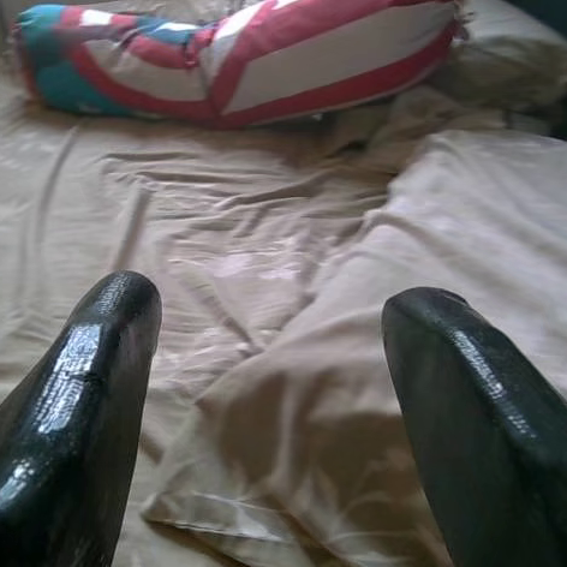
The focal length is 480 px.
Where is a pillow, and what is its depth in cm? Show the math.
Pixel: (293, 55)
Edges: (233, 14), (240, 126)
Size in pixels = √((240 - 233)² + (126 - 14)²) = 112 px
Real size ≈ 17.6 cm
Distance = focal length × real size / size in pixels = 480 × 17.6 / 112 = 75.4 cm
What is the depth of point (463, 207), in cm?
46.1
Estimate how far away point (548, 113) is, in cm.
74.9
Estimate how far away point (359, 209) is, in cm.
63.9
